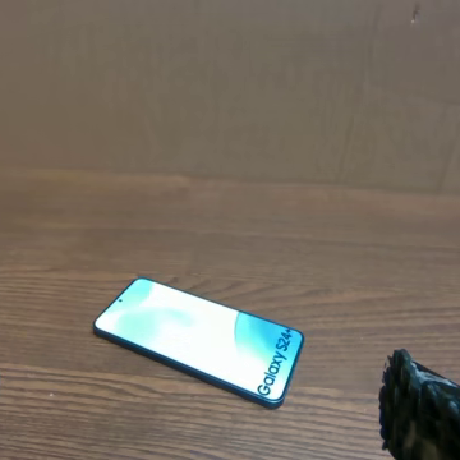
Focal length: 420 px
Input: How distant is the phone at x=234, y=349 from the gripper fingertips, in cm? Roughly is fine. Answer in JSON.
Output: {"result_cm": 23}
